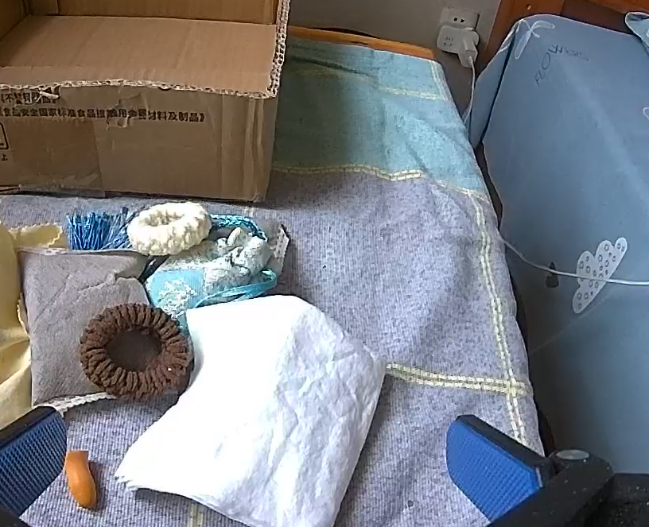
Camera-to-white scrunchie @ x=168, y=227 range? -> 26.8 cm
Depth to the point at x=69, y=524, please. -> 20.9 cm
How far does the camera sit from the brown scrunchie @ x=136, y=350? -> 25.1 cm
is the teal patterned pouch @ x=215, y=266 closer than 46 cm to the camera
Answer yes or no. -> yes
